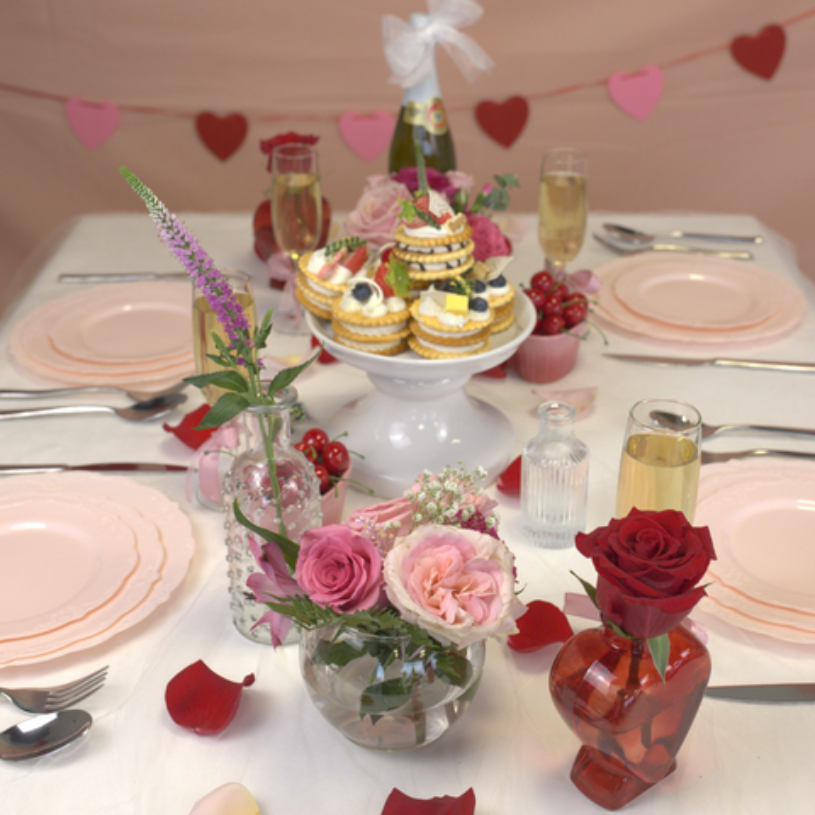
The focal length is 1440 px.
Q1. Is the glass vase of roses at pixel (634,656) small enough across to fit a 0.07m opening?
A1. no

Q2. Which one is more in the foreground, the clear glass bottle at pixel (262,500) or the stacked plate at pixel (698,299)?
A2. the clear glass bottle

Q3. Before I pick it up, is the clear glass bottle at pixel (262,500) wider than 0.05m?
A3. yes

